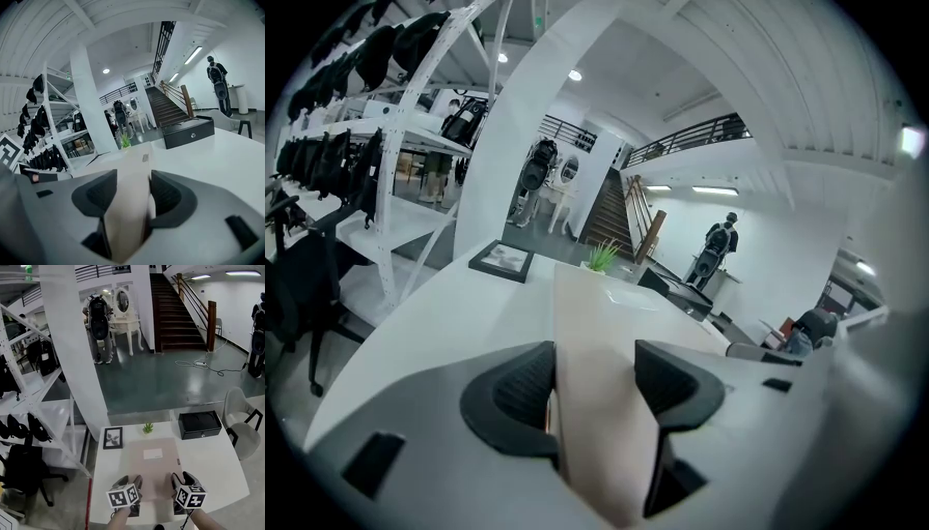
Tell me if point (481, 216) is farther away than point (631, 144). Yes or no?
No
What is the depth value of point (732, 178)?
~8.1 ft
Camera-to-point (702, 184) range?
~10.9 ft
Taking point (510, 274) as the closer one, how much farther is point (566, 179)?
~9.4 ft
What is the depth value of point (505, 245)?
~1.3 ft
